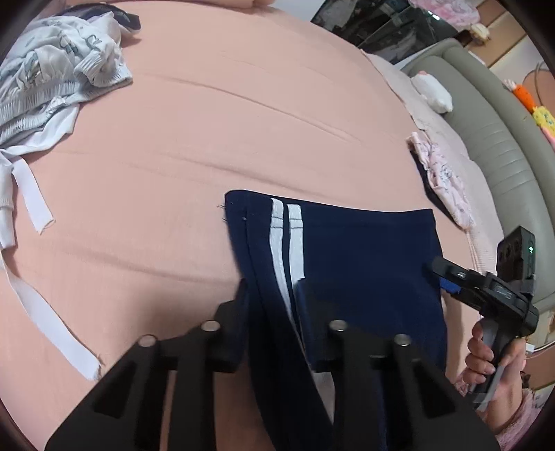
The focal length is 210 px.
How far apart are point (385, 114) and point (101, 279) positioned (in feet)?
1.75

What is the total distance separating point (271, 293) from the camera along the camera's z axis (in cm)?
11.7

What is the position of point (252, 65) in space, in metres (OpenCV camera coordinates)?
(-0.029, -0.231, 0.232)

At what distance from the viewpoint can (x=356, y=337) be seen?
2.62 inches

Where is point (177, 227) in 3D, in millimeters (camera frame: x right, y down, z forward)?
(-57, -2, 119)

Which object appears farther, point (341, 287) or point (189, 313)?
point (341, 287)

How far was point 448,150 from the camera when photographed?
0.49 m

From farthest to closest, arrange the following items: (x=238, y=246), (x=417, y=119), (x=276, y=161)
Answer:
1. (x=417, y=119)
2. (x=276, y=161)
3. (x=238, y=246)

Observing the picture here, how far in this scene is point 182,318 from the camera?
101 millimetres

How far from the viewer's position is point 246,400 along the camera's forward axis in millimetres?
95

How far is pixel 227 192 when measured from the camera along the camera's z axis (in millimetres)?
142

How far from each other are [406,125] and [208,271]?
0.59 metres

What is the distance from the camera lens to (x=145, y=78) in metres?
0.15

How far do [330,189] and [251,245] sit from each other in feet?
0.33

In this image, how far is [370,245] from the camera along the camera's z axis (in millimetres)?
163

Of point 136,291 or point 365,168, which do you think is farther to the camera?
point 365,168

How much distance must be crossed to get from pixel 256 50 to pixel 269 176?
279 mm

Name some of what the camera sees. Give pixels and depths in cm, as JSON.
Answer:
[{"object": "pink bed", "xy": [207, 139], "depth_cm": 15.3}, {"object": "navy shorts", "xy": [364, 264], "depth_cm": 15.2}]
